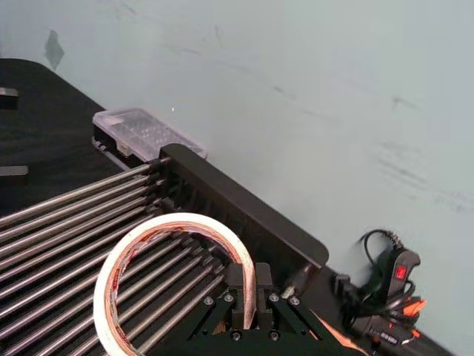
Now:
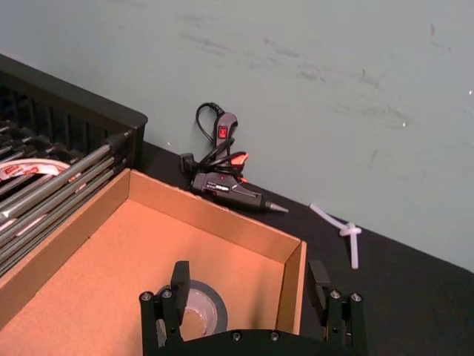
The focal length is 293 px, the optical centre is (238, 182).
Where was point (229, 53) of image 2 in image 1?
[431, 189]
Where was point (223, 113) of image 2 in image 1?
[403, 248]
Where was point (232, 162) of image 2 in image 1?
[405, 310]
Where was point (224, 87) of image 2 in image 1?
[410, 221]
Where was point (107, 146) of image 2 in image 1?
[292, 288]
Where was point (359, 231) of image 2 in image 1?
out of view
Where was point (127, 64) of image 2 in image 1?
[298, 170]
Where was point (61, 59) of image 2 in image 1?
[231, 149]
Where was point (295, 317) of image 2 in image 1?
out of view
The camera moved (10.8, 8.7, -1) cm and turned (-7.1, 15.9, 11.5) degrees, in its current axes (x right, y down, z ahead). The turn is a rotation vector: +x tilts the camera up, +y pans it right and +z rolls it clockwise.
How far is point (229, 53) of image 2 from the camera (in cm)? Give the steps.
Match in image 1: (431, 189)
Lens distortion: small
Without the rotation = (431, 189) rotated by (7.1, -15.9, -11.5) degrees = (327, 127)
Parallax in x = 327 - 229 = 98 px
Pixels from centre = 327 - 238 = 89 px
Depth = (focal length · move right - pixels from centre · move ahead) / parallax = (293 · 10.8 - 89 · (-1)) / 98 = (3164.4 - (-89)) / 98 = 3253.4 / 98 = 33.2 cm
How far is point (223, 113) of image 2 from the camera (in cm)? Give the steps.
Match in image 1: (403, 248)
Lens distortion: small
Without the rotation = (403, 248) rotated by (7.1, -15.9, -11.5) degrees = (312, 183)
Parallax in x = 312 - 223 = 89 px
Pixels from centre = 312 - 238 = 74 px
Depth = (focal length · move right - pixels from centre · move ahead) / parallax = (293 · 10.8 - 74 · (-1)) / 89 = (3164.4 - (-74)) / 89 = 3238.4 / 89 = 36.4 cm
